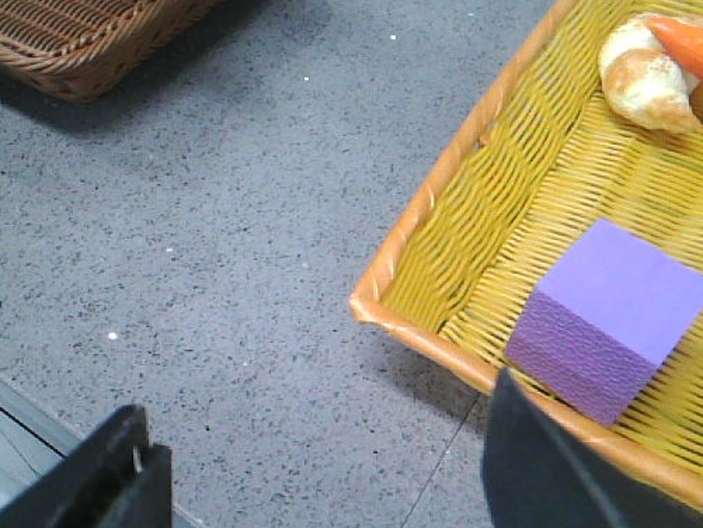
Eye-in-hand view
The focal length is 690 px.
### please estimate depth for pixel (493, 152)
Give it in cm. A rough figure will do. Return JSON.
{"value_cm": 40}

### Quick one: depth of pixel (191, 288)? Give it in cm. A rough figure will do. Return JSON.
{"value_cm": 39}

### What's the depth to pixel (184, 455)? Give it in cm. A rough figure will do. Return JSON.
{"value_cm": 33}

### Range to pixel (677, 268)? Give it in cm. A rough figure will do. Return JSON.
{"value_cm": 33}

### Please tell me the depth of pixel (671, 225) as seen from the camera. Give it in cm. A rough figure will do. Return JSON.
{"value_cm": 43}

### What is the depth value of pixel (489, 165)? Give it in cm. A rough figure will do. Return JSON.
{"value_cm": 40}

